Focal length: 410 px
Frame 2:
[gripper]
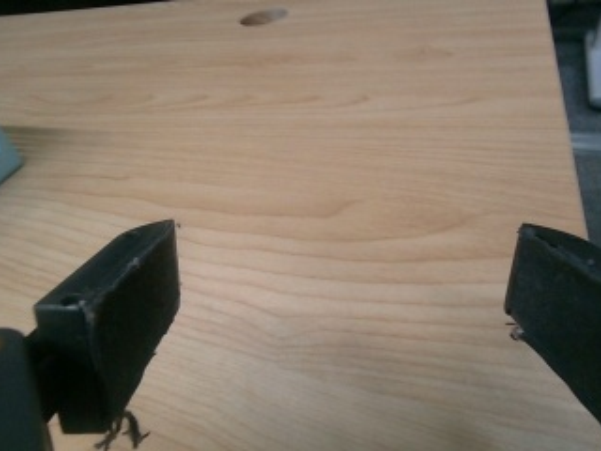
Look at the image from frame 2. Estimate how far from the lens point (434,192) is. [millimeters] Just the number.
184

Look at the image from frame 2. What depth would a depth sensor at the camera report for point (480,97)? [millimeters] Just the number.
236

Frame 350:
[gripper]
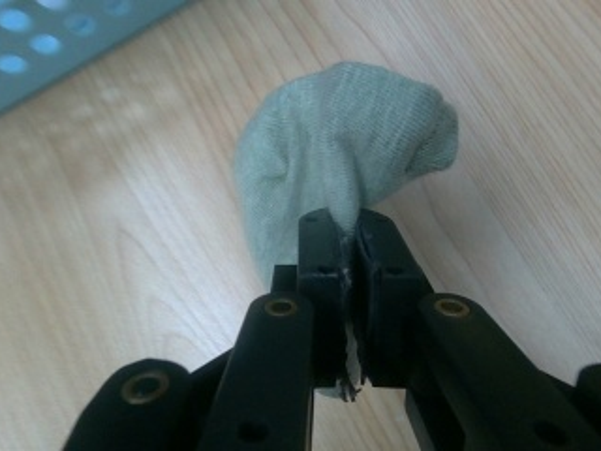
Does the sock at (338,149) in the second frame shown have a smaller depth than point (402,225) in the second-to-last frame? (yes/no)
yes

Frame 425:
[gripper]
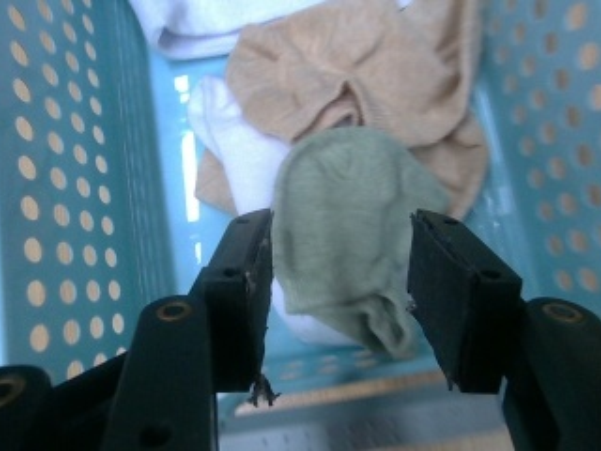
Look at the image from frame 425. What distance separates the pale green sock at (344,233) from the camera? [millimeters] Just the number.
152

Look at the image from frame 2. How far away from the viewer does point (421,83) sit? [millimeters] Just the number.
259

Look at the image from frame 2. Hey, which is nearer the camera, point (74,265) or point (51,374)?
point (51,374)

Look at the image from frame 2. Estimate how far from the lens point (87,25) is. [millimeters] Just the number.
513

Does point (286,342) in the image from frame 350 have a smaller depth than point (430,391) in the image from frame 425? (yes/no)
yes

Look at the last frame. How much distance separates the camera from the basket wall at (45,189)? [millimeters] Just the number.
153

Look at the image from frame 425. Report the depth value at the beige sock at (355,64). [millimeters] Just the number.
187

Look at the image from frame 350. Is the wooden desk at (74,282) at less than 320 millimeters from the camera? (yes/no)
yes

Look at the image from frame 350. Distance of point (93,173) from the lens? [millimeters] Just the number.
168

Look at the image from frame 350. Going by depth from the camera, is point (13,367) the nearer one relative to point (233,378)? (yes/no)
no

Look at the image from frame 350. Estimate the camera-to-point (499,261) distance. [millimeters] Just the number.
151

